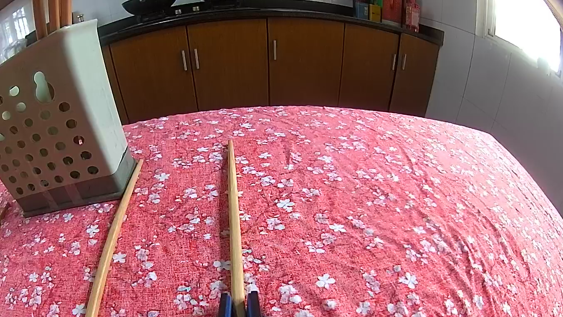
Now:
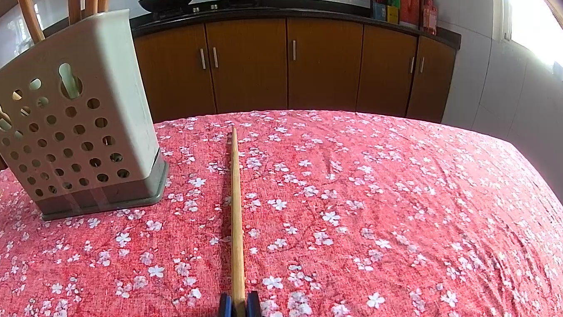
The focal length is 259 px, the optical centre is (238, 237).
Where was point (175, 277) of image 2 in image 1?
[135, 262]
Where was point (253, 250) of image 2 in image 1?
[207, 236]
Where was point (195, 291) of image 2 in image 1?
[151, 274]
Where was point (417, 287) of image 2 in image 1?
[371, 269]
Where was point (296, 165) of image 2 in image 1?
[256, 157]
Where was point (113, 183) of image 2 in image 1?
[84, 180]
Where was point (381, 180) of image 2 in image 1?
[341, 168]
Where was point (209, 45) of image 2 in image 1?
[190, 46]
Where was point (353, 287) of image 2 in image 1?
[302, 269]
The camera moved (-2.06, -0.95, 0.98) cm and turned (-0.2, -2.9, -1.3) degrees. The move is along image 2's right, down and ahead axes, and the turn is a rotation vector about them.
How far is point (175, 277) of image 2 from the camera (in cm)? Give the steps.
Match in image 1: (135, 262)
Lens distortion: too large to triangulate
Depth ≈ 14.5 cm
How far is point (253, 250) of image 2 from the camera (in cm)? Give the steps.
Match in image 1: (207, 236)
Lens distortion: small
Corrected for the turn = (207, 236) rotated by (0.2, 2.9, 1.3) degrees = (220, 235)
Shift in x = 220 - 253 = -33 px
Pixels from centre = 220 - 238 = -18 px
Depth = (focal length * move right - pixels from centre * move ahead) / shift = (259 * (-2.06) - (-18) * 0.98) / (-33) = (-533.54 - (-17.64)) / (-33) = -515.9 / (-33) = 15.6 cm
